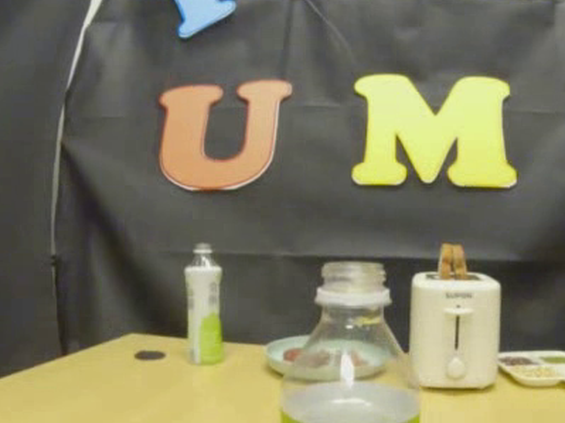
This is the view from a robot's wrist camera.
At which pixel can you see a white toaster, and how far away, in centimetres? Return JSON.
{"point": [453, 328], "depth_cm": 54}
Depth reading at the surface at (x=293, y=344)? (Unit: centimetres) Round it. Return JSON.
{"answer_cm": 73}
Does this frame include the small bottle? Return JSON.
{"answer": true}
